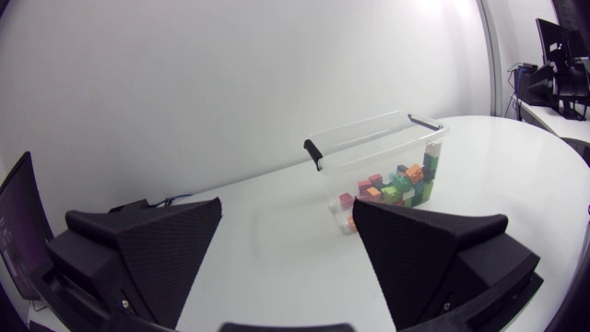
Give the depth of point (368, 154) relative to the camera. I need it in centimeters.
49.7 centimeters

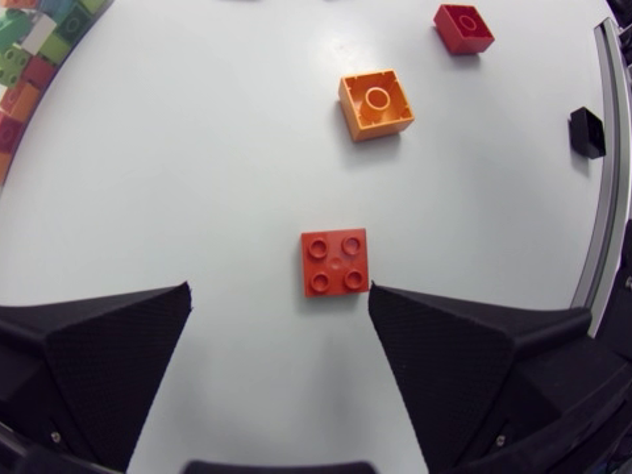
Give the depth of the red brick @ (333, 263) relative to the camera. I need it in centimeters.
14.5 centimeters

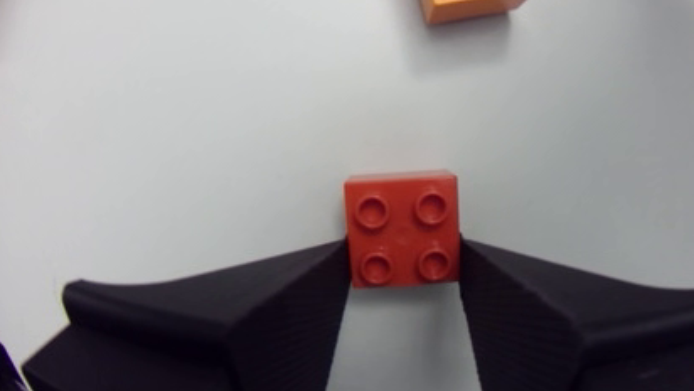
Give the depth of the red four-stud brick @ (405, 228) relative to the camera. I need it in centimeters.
10.5 centimeters

